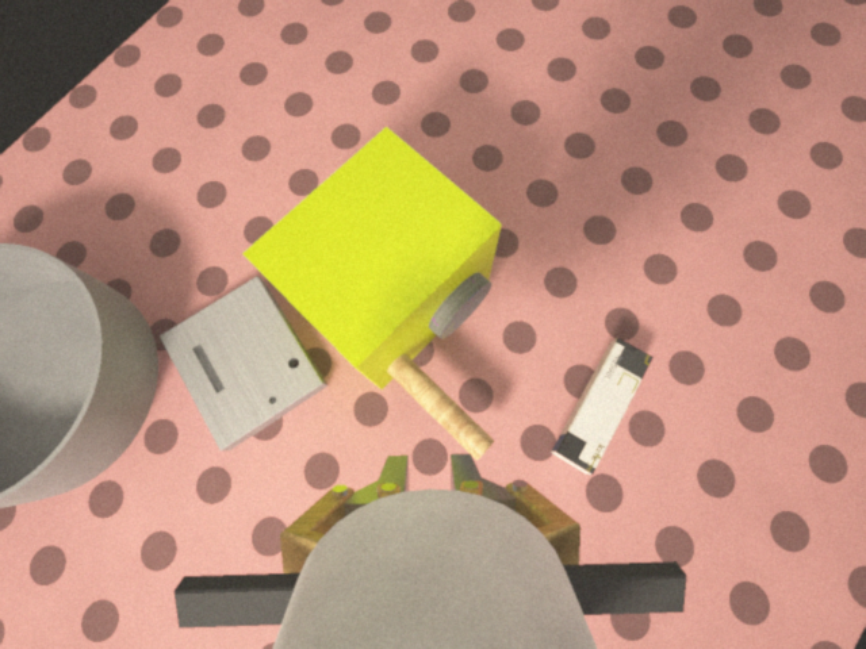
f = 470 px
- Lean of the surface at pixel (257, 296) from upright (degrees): 89
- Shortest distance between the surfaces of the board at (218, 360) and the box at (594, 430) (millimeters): 138
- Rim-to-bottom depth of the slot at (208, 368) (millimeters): 5
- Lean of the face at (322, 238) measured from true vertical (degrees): 90
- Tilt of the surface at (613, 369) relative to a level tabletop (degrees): 0
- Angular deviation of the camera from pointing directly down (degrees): 15
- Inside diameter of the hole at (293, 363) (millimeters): 7
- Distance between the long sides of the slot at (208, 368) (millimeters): 6
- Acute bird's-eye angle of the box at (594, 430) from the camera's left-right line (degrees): 58
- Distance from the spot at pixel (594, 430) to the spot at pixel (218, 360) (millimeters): 221
